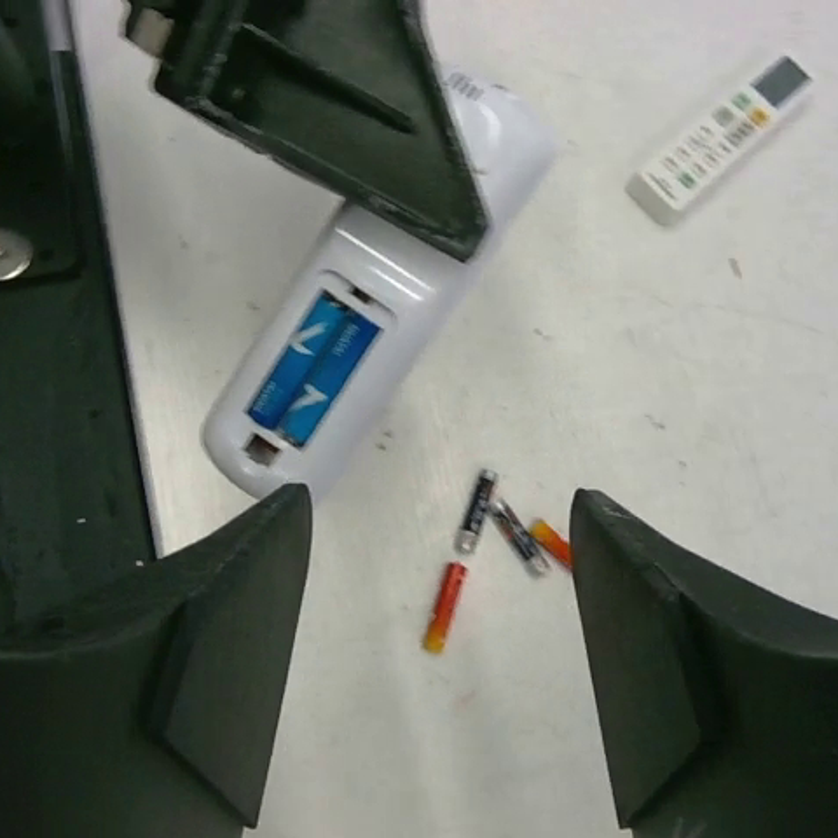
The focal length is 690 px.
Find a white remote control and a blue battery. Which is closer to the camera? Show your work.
White remote control: pixel (748, 112), depth: about 41.3 cm
Blue battery: pixel (322, 323), depth: about 19.9 cm
Compare the depths: 19.9 < 41.3
Closer to the camera: blue battery
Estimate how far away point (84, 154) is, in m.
0.369
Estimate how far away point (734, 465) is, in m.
0.379
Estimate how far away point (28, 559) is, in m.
0.319
